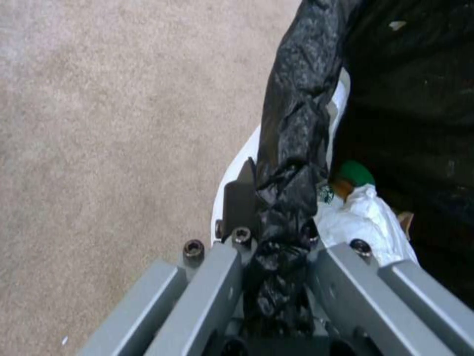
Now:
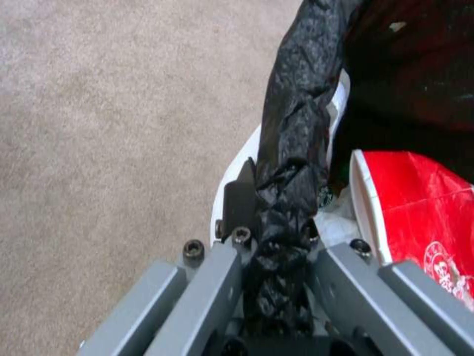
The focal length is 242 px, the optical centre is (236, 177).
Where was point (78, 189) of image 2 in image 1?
[60, 174]
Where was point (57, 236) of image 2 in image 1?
[37, 225]
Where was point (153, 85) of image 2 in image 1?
[142, 64]
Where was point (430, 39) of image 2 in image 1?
moved
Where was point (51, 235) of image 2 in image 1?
[30, 224]
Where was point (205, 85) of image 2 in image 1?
[197, 65]
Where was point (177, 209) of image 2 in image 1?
[168, 195]
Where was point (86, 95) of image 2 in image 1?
[68, 73]
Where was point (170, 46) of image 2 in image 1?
[161, 23]
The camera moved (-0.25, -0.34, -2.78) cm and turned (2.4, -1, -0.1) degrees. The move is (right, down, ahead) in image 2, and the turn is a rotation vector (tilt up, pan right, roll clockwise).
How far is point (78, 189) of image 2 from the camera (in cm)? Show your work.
Same point in image 1: (60, 174)
Lens distortion: small
Without the rotation = (60, 174) rotated by (-2.4, 1, 0.1) degrees = (66, 184)
Shift in x = 66 - 78 = -12 px
Pixels from centre = 66 - 236 = -170 px
Depth = (focal length * move right - pixels from centre * move ahead) / shift = (242 * (-0.25) - (-170) * (-2.78)) / (-12) = (-60.5 - 472.6) / (-12) = -533.1 / (-12) = 44.4 cm
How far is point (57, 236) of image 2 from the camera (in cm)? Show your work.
Same point in image 1: (37, 225)
Lens distortion: small, but non-square pixels can throw off triangulation
Depth by eye: about 40.5 cm
